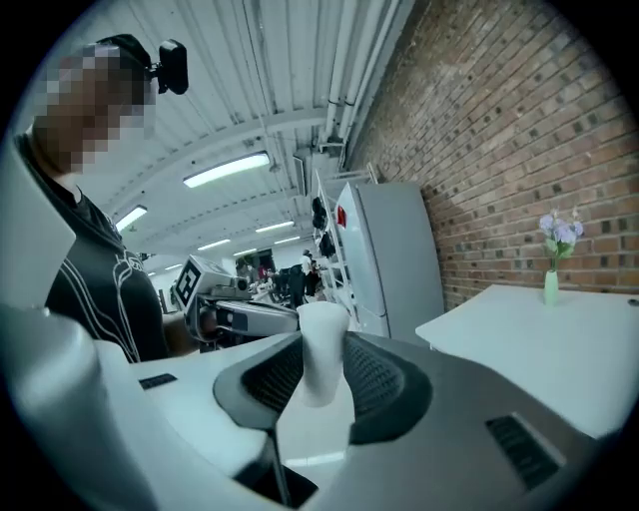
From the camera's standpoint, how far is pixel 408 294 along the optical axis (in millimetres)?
930

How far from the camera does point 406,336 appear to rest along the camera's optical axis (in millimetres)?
918

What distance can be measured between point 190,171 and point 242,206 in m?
1.553

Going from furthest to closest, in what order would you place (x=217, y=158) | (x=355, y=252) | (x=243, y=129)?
1. (x=217, y=158)
2. (x=243, y=129)
3. (x=355, y=252)

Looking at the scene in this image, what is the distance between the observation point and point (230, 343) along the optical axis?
0.563ft

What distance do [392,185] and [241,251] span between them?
3.876m

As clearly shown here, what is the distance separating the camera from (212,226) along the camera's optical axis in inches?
137.28

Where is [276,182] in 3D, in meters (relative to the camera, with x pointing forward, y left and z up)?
(2.952, 0.955, 1.567)

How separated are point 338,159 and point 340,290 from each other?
209.1cm

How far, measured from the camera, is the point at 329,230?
1.642 meters

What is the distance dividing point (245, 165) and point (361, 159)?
5.224ft

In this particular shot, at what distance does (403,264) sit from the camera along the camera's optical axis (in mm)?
934

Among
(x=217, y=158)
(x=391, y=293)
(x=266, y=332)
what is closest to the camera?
(x=266, y=332)

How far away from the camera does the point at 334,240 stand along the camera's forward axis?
57.98 inches

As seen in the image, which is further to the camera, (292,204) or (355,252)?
(292,204)

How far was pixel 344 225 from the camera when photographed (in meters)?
1.173

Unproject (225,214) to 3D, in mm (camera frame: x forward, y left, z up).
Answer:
(3253, 2336, 1018)

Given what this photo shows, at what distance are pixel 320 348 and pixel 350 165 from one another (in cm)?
270.6

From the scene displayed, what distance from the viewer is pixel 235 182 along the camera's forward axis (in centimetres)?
253.0

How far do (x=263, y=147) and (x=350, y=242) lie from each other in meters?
2.046

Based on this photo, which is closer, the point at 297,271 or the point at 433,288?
the point at 433,288

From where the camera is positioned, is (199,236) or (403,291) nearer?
(403,291)

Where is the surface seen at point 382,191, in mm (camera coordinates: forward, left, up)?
(941, -421, 441)
